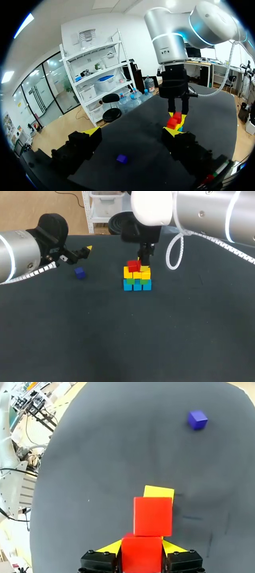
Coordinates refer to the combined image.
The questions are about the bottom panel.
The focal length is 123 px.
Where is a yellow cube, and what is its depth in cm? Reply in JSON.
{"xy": [159, 492], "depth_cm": 12.0}
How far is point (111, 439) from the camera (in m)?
0.24
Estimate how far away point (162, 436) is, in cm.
22.8
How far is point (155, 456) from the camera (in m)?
0.22
